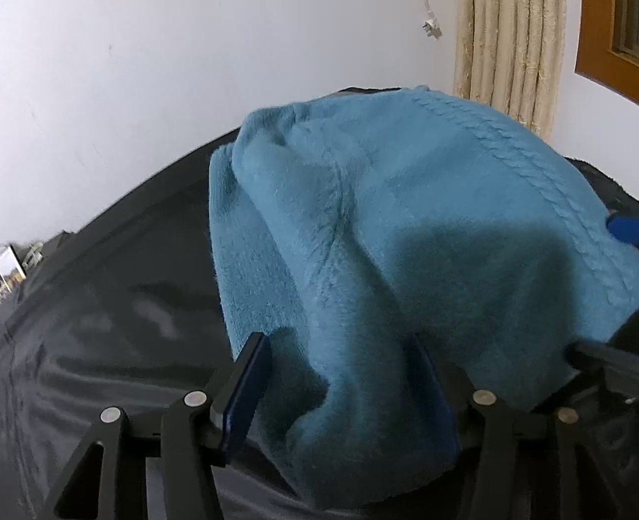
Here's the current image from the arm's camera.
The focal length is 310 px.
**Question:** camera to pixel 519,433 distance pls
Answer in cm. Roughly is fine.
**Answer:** It's roughly 6 cm from the lens.

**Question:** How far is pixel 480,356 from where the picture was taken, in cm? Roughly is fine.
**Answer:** Its depth is about 11 cm.

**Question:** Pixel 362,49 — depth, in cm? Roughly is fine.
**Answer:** Depth: 74 cm.

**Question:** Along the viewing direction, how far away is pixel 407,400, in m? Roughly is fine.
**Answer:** I'd estimate 0.10 m.

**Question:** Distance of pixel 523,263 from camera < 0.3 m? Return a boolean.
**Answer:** true

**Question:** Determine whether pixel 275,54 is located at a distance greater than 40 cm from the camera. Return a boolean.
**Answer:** true

